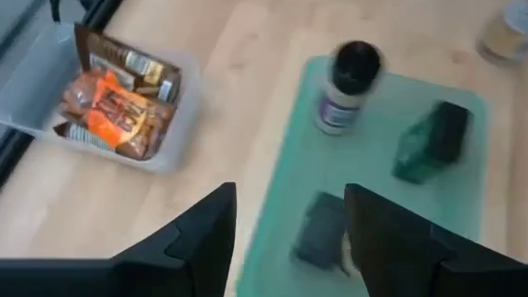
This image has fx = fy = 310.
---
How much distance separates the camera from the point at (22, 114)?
13.1 inches
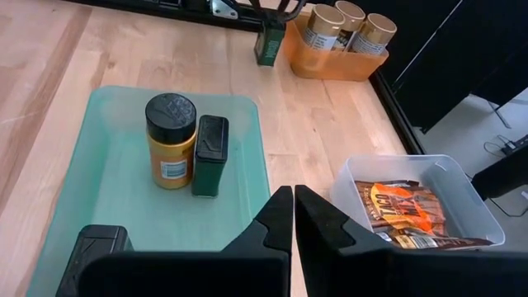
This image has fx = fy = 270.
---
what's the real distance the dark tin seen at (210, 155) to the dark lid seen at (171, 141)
1.5 inches
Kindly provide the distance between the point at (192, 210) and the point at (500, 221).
81.0 inches
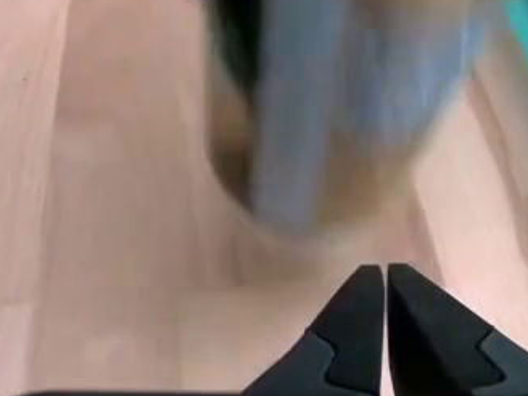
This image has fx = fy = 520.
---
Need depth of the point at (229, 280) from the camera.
7.3 inches
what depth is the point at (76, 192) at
8.1 inches
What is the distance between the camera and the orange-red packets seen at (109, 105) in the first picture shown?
13.5 inches
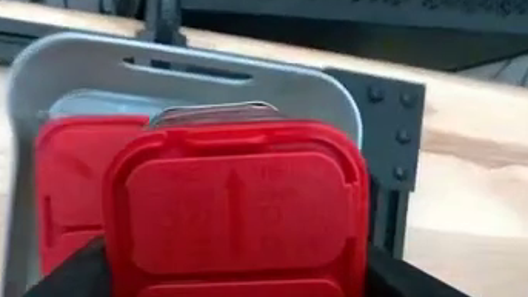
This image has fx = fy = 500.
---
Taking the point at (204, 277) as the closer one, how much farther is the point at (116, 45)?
3.3 inches
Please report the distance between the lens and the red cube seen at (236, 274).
3.4 inches
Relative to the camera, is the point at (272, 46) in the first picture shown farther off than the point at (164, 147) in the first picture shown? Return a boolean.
true
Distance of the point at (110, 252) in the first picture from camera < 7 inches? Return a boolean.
false
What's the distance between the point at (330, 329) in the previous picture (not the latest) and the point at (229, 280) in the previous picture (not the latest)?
4.5 inches
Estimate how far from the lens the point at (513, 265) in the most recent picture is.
13.1 inches
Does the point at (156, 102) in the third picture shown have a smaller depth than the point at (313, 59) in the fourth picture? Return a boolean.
true
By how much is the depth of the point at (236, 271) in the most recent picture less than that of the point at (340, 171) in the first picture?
10.4 inches
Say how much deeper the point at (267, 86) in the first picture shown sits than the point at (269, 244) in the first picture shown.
2.7 inches
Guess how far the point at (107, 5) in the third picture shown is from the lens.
10.2 inches
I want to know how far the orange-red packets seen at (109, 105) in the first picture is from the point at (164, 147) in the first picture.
3.4 inches
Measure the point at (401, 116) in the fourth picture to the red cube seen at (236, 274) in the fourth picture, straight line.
8.2 inches
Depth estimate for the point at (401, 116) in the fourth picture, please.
11.0 inches
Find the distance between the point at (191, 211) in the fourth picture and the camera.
3.3 inches
